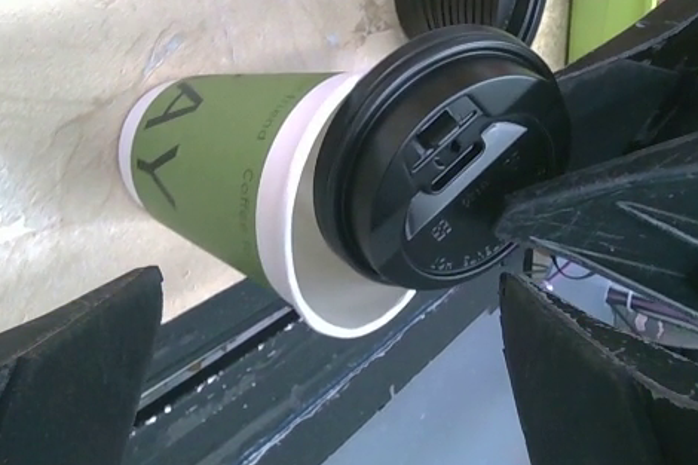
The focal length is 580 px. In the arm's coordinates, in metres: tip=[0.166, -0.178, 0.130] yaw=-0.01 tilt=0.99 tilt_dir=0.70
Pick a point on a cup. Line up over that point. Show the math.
Cup: at (220, 150)
Spot straight below the gripper: (268, 258)
Offset right in the picture ≈ 0.004 m
Offset up in the picture ≈ 0.027 m
Picture right, in the arm's axes = (cos(yaw), sin(yaw)) = (cos(-0.01), sin(-0.01)) = (1.000, -0.010)
Picture up, in the arm's axes = (-sin(yaw), cos(yaw)) = (0.010, 1.000)
Move = offset right × picture right + offset up × picture up = 0.004 × (1.000, -0.010) + 0.027 × (0.010, 1.000) = (0.004, 0.027) m
New position = tip + move = (0.166, -0.178) + (0.004, 0.027) = (0.170, -0.151) m
Distance to move = √(0.004² + 0.027²) = 0.027 m
Lined up already (within 0.02 m)? 0.027 ≥ 0.02, so no
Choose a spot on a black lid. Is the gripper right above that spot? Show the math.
Black lid: at (458, 122)
Spot straight below the gripper: (268, 258)
Offset right in the picture ≈ 0.036 m
Offset up in the picture ≈ 0.038 m
Picture right, in the arm's axes = (cos(yaw), sin(yaw)) = (cos(-0.01), sin(-0.01)) = (1.000, -0.010)
Picture up, in the arm's axes = (-sin(yaw), cos(yaw)) = (0.010, 1.000)
Move = offset right × picture right + offset up × picture up = 0.036 × (1.000, -0.010) + 0.038 × (0.010, 1.000) = (0.036, 0.038) m
New position = tip + move = (0.166, -0.178) + (0.036, 0.038) = (0.202, -0.140) m
Distance to move = √(0.036² + 0.038²) = 0.052 m
Lined up (within 0.02 m)? 0.052 ≥ 0.02, so no
